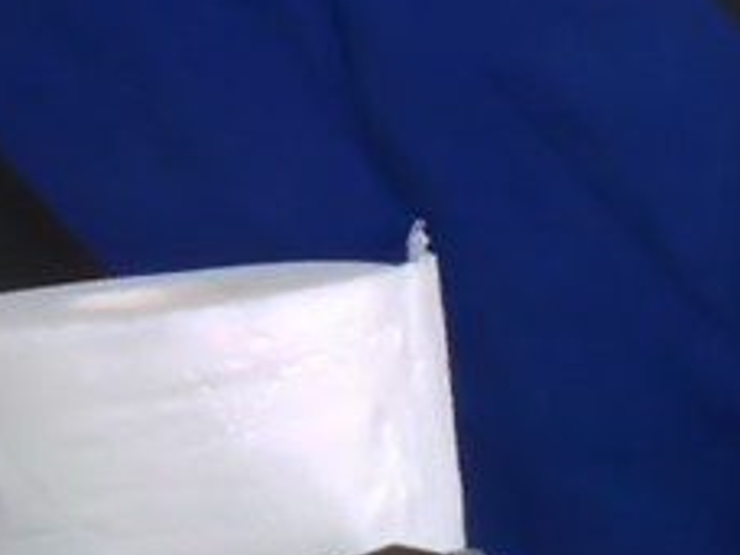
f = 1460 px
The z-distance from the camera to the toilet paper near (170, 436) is 21.4cm.
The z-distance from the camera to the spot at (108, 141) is 35.6cm.
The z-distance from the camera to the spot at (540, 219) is 37.3cm.
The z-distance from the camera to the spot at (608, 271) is 37.6cm.
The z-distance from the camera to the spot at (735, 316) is 38.0cm.
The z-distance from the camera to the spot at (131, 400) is 21.3cm.
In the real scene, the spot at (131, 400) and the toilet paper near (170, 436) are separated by 0.8cm, point to point.
